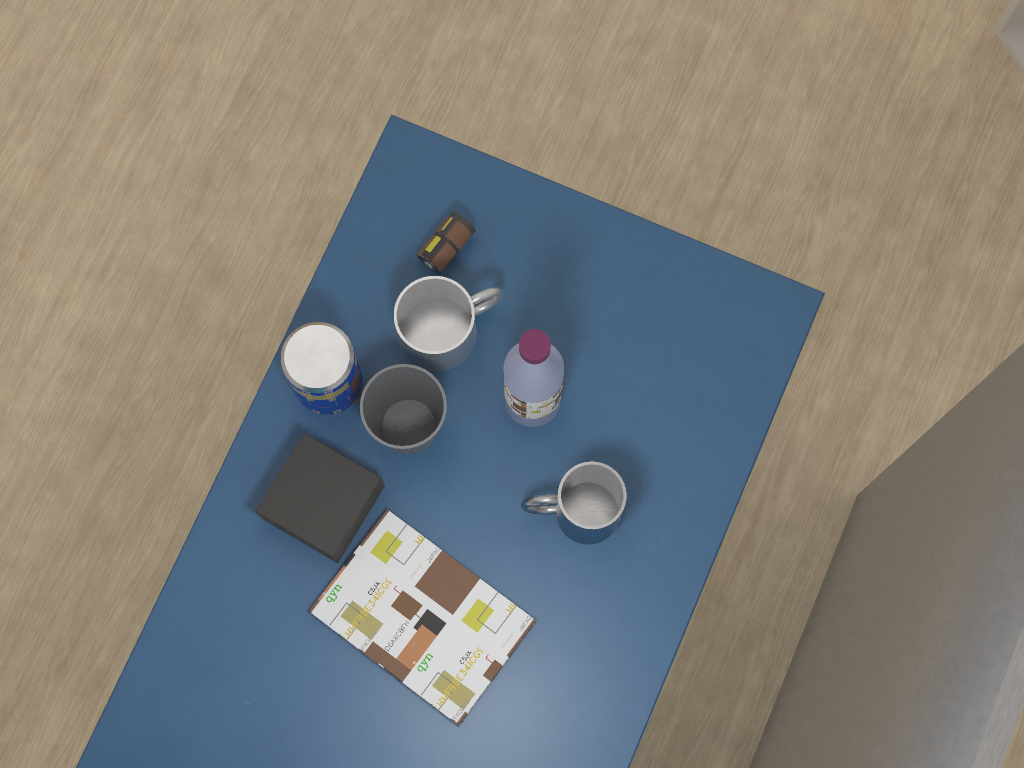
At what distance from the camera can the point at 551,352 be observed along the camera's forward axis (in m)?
1.720

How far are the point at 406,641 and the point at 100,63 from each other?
146.0 cm

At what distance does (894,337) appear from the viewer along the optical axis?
109.69 inches

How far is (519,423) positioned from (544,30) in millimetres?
1207

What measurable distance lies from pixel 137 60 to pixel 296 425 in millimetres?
1233

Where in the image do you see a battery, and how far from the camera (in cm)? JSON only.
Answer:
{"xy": [446, 243], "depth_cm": 189.0}

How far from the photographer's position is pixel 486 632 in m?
1.807

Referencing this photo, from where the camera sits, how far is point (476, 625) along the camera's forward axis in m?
1.809

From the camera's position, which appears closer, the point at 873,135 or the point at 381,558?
the point at 381,558

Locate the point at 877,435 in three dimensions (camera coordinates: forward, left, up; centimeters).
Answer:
(275.0, -56.8, -8.0)

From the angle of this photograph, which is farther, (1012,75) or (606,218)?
(1012,75)

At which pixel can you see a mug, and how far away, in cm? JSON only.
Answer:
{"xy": [439, 321], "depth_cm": 190.0}

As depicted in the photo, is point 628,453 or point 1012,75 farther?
point 1012,75

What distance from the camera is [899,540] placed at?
2105mm

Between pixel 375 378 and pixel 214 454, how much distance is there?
3.326 feet

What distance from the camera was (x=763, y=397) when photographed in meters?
1.883

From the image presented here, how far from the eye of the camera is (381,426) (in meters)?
1.867

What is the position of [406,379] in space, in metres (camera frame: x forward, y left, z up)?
(1.826, 0.109, 0.005)

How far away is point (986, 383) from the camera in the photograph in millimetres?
1957
